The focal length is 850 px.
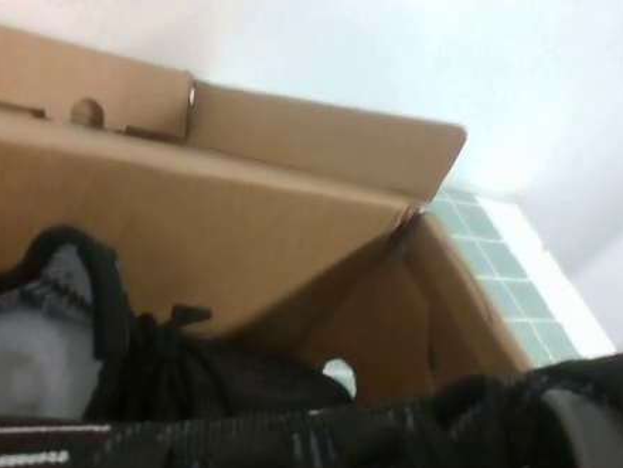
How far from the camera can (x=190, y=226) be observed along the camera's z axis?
31.2 cm

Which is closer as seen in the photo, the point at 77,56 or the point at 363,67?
the point at 77,56

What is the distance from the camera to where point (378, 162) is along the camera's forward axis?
0.39 meters

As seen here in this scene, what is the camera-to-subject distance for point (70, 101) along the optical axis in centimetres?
49.7

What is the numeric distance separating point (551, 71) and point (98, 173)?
454 mm

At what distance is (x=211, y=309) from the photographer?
360 mm

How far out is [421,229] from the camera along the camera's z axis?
0.36 meters

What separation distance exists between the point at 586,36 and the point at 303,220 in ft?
1.23

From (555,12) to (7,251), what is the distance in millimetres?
437

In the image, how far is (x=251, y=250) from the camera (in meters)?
0.34

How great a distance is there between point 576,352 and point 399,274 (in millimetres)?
356

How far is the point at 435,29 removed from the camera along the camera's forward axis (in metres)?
0.56

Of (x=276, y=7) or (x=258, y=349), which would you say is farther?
(x=276, y=7)

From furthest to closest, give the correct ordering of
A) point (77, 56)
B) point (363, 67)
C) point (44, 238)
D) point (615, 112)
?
point (615, 112), point (363, 67), point (77, 56), point (44, 238)

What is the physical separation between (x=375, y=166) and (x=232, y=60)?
17.1 centimetres

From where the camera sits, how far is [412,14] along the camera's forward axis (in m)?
0.55

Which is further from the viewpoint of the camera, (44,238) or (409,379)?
(409,379)

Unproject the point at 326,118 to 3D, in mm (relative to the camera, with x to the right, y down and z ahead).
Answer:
(7, -57, 423)

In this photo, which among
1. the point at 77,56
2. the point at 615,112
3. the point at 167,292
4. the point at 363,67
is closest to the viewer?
the point at 167,292

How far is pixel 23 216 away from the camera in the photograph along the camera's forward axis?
273 millimetres

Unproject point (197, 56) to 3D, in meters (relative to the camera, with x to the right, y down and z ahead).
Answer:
(-0.068, -0.105, 0.511)

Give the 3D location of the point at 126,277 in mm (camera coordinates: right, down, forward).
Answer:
(-69, 16, 319)

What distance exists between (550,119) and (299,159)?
13.26 inches
